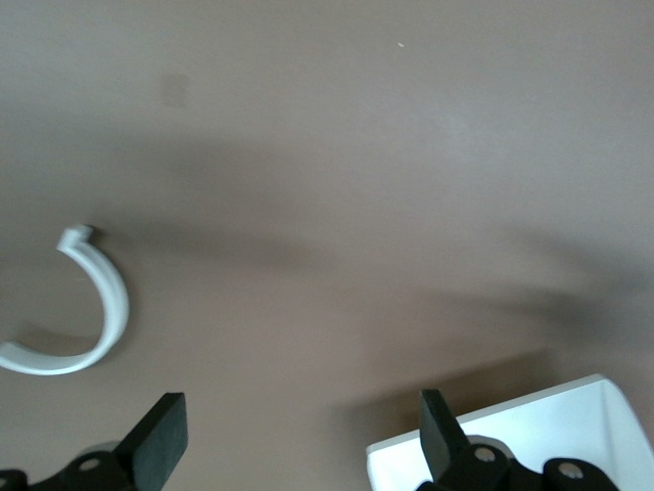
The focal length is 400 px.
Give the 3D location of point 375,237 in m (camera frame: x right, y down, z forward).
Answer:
(0.048, -0.013, 0.420)

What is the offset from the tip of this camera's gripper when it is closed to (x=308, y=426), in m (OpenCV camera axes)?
(-0.017, 0.154, 0.320)

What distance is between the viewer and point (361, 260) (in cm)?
42.7

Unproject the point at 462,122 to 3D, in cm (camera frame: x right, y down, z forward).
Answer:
(13.1, -12.6, 39.1)

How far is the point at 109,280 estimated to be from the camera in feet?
1.346

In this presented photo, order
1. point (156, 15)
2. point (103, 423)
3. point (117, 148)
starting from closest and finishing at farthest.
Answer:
point (156, 15), point (117, 148), point (103, 423)

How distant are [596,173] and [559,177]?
0.128 ft

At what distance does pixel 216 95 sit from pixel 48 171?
7.27 inches

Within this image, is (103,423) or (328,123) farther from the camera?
(103,423)

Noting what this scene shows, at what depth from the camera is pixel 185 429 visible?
15.2 cm

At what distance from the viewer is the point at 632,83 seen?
15.20 inches

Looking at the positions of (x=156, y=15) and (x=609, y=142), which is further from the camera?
(x=609, y=142)

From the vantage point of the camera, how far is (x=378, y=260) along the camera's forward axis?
42.8 centimetres

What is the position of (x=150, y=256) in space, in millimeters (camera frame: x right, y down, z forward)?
(-190, 7, 417)

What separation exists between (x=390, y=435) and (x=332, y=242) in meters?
0.260

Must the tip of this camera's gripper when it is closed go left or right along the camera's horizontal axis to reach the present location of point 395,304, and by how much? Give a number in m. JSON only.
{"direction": "right", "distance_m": 0.084}

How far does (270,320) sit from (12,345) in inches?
11.31

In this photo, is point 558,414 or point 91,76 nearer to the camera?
point 91,76

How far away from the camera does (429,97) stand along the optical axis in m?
0.383

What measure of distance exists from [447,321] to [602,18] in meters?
0.333

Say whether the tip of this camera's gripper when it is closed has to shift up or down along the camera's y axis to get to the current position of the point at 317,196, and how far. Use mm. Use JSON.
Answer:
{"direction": "up", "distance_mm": 116}

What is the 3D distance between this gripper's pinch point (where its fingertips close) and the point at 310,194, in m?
0.269

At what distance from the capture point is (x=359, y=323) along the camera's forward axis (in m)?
0.448

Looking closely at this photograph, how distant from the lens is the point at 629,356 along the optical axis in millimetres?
473

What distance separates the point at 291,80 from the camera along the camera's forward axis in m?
0.374

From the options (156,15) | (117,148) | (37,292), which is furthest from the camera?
(37,292)

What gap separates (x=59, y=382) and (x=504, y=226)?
53.2cm
